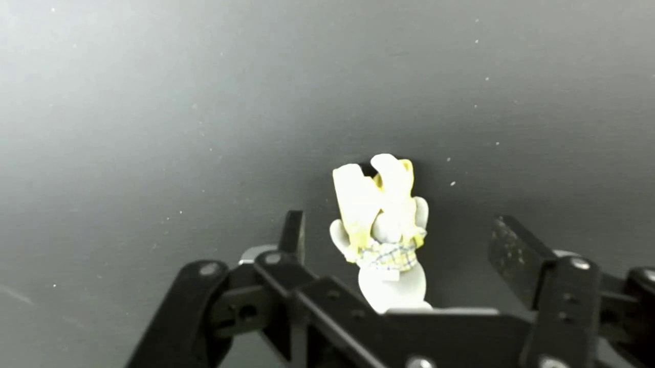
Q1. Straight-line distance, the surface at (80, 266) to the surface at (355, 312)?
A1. 0.201 m

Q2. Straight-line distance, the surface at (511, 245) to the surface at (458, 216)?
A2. 0.054 m

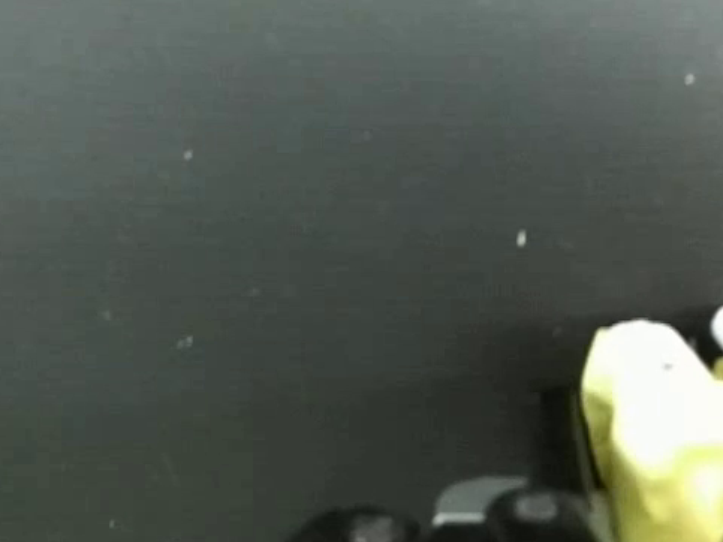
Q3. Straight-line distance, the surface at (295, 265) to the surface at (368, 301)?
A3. 0.012 m

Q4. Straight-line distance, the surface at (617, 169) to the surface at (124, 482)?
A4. 0.093 m

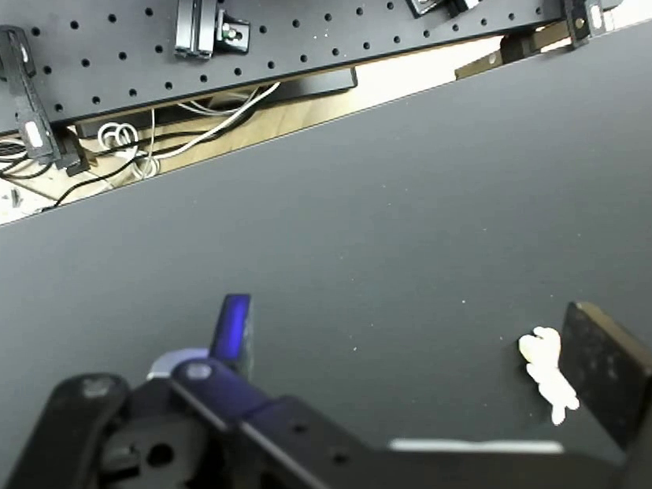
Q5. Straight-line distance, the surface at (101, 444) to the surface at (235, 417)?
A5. 0.022 m

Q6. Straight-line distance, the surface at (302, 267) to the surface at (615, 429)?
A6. 0.410 m

